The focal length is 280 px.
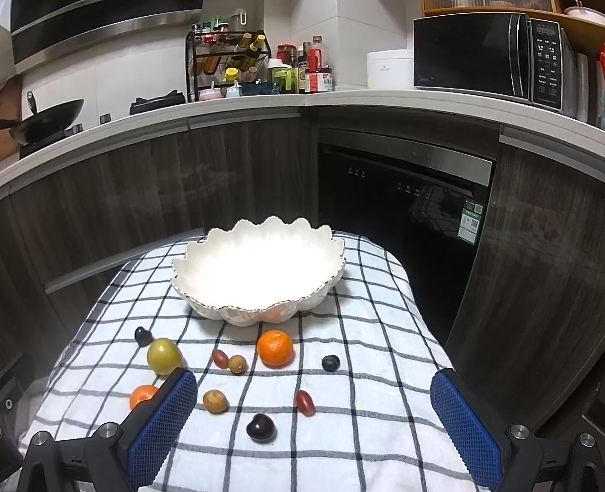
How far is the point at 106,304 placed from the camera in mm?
440

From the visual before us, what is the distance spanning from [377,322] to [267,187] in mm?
662

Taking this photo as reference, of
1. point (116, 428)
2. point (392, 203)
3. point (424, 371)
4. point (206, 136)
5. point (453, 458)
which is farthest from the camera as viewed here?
point (206, 136)

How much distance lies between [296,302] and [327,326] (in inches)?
2.83

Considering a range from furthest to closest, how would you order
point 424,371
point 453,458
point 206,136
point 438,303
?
point 206,136, point 438,303, point 424,371, point 453,458

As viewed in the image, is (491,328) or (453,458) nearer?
(453,458)

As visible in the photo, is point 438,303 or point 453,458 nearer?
point 453,458

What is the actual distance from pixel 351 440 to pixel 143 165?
80.6 centimetres

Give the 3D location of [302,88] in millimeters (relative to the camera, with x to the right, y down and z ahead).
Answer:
(-5, -609, 975)

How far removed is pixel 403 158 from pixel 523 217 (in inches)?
12.11

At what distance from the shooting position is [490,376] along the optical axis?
1.637ft

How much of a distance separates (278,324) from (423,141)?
1.579ft

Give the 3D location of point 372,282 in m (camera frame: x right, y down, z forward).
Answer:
(0.119, 0.060, 0.474)

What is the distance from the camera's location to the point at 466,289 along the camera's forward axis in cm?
54.1

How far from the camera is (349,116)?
2.422ft

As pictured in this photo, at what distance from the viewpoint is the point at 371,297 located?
43.5 cm

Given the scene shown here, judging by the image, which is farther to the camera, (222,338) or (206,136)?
(206,136)

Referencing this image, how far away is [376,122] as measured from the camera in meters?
0.657

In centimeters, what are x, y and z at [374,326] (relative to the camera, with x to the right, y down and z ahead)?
(10.0, 11.0, 37.5)

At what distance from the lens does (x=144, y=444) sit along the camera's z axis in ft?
0.188

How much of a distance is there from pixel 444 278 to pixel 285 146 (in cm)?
63.0

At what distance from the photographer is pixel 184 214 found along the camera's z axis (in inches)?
32.30

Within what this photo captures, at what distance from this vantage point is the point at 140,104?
2.532 ft
